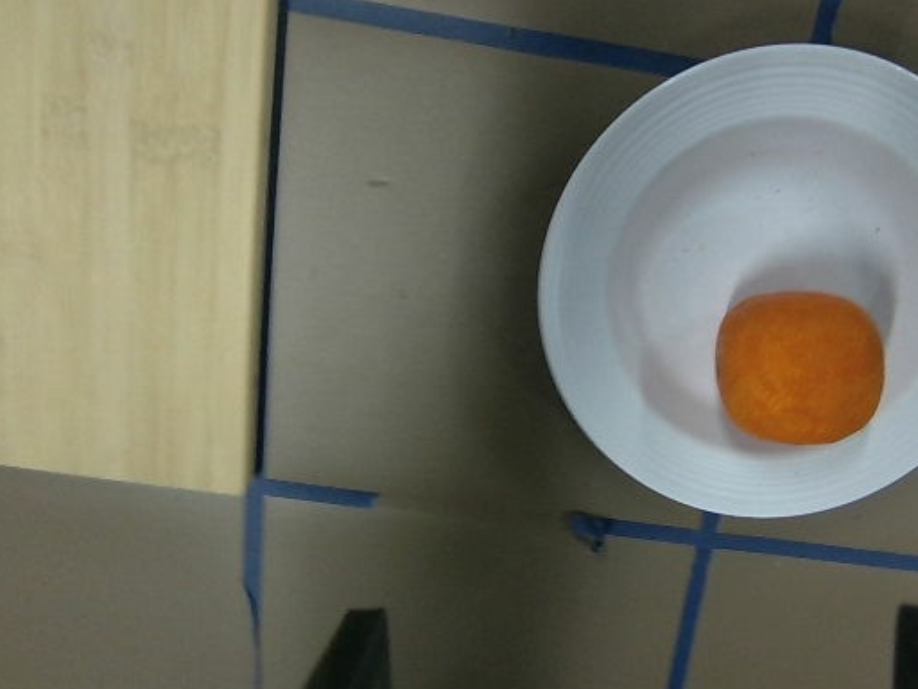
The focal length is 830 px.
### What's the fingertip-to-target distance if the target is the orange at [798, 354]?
Distance is 22.6cm.

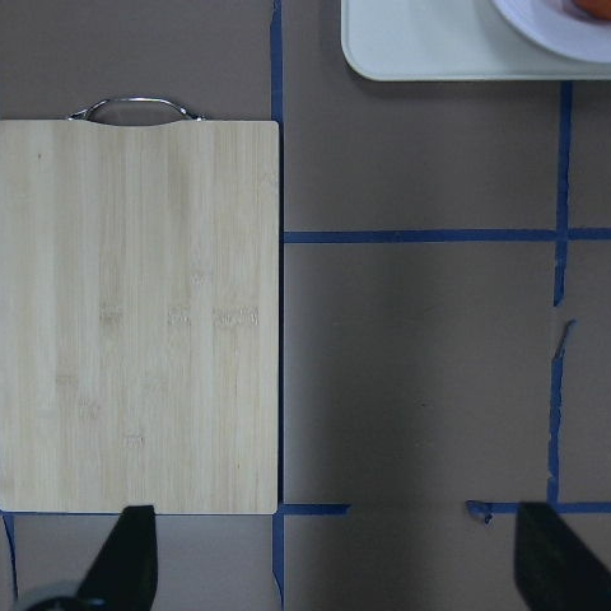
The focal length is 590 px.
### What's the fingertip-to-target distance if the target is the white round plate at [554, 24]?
Distance is 44.7cm.

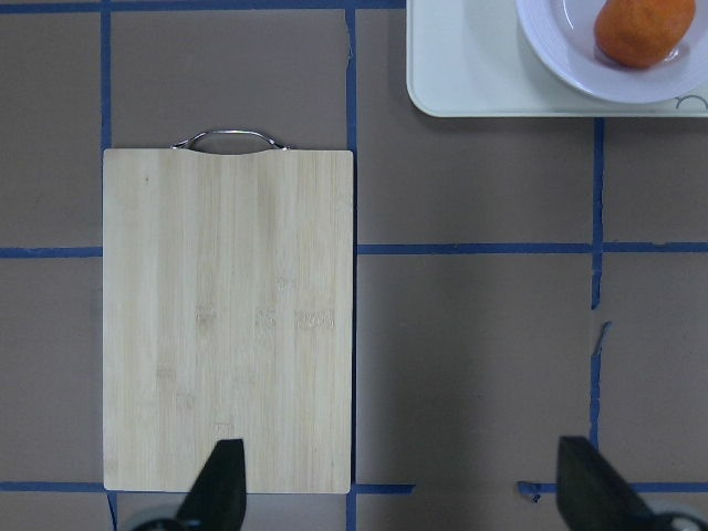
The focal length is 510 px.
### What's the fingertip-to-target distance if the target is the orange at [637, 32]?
Distance is 44.4cm.

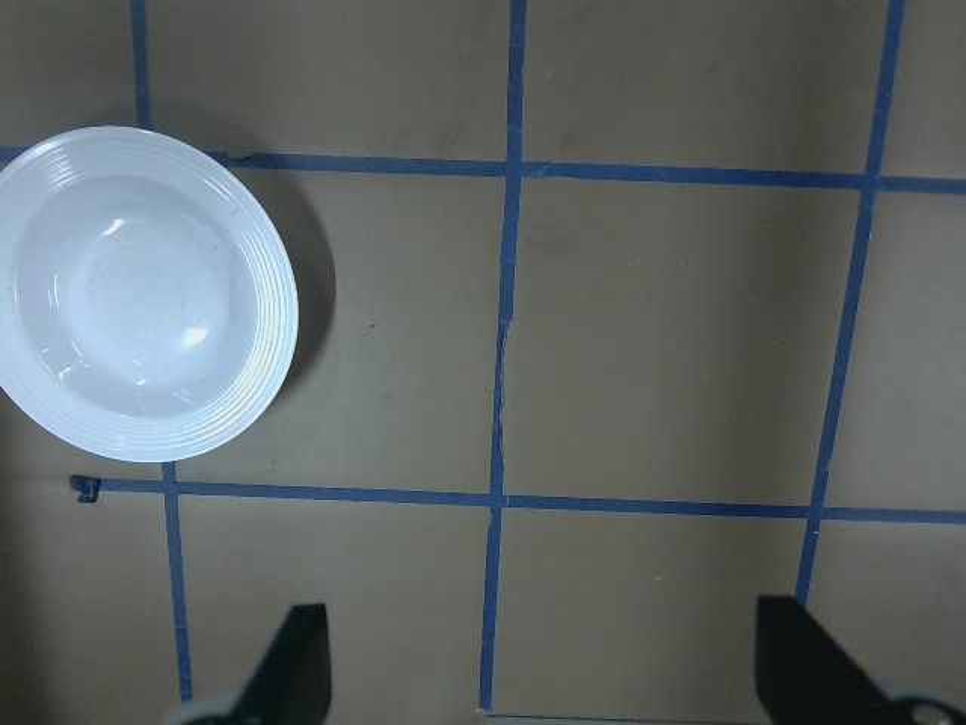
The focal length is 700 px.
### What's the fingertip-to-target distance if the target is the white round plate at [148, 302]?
Distance is 42.6cm.

